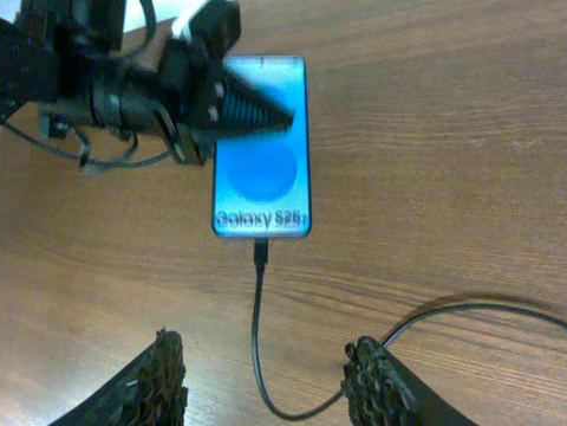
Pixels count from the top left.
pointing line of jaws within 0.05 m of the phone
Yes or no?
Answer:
yes
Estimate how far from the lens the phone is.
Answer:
0.312 m
